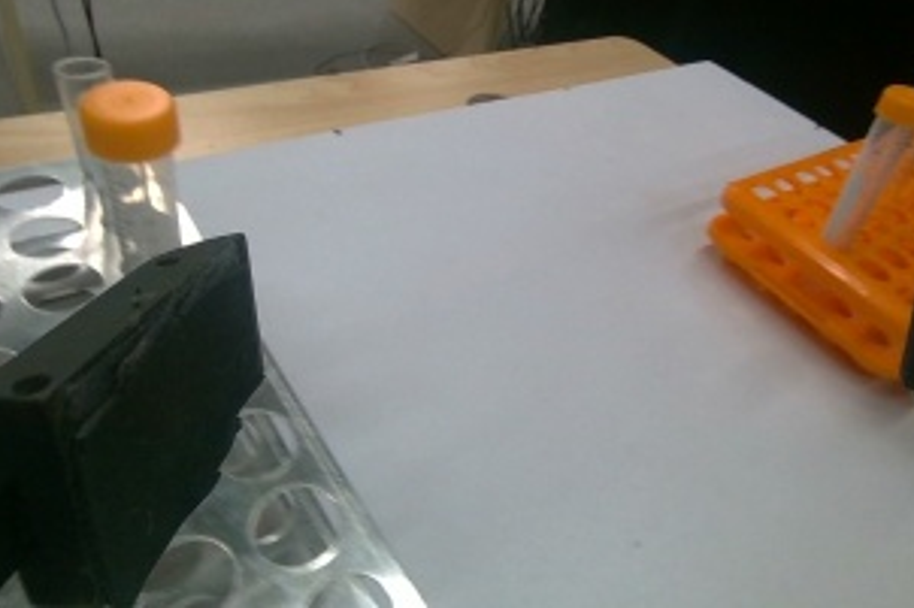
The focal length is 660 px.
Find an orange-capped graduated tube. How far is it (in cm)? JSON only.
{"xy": [125, 107], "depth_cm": 15.4}
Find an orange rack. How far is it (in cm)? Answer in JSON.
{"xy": [848, 288], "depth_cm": 31.3}
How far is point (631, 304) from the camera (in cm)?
33.8
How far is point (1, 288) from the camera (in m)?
0.17
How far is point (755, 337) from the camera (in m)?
0.34
